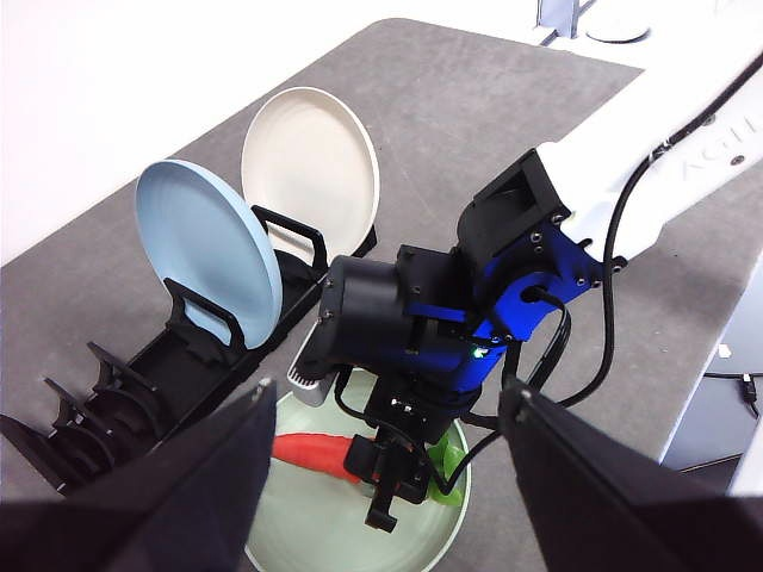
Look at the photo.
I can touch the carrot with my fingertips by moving 2.3 inches to the left, 7.8 inches down and 9.3 inches forward.
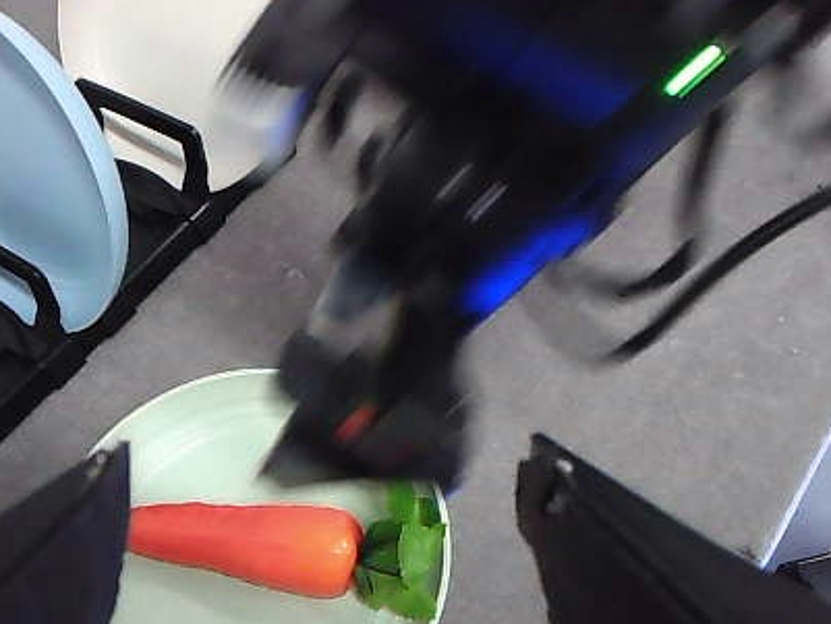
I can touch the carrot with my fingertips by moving 0.7 inches to the left, 8.1 inches down and 10.2 inches forward.
